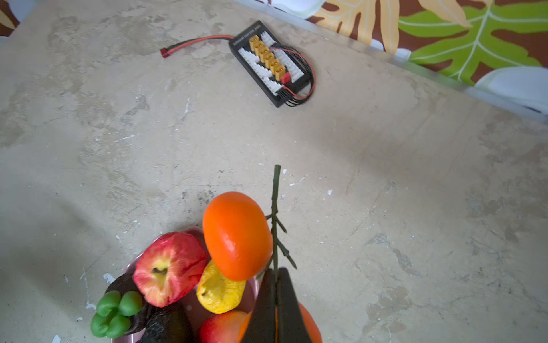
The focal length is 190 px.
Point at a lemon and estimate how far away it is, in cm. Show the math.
Location: (219, 292)
Opposite edges: (200, 278), (239, 303)
Size in the image = sqrt((239 - 200)^2 + (303 - 278)^2) = 46 px
Actual size: about 5.1 cm
Distance from the camera = focal length * actual size / size in the image = 190 * 5.1 / 46 = 21.1 cm
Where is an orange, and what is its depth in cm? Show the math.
Location: (237, 231)
Opposite edges: (207, 246), (268, 225)
Size in the image = sqrt((268 - 207)^2 + (246 - 225)^2) = 65 px
Actual size: about 3.2 cm
Distance from the camera = focal length * actual size / size in the image = 190 * 3.2 / 65 = 9.4 cm
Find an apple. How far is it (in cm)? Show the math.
Location: (170, 266)
Opposite edges: (151, 243), (188, 292)
Size in the image = sqrt((188 - 151)^2 + (292 - 243)^2) = 61 px
Actual size: about 6.3 cm
Distance from the camera = focal length * actual size / size in the image = 190 * 6.3 / 61 = 19.6 cm
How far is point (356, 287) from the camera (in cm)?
25.0
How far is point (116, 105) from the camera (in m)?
0.336
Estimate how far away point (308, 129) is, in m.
0.301
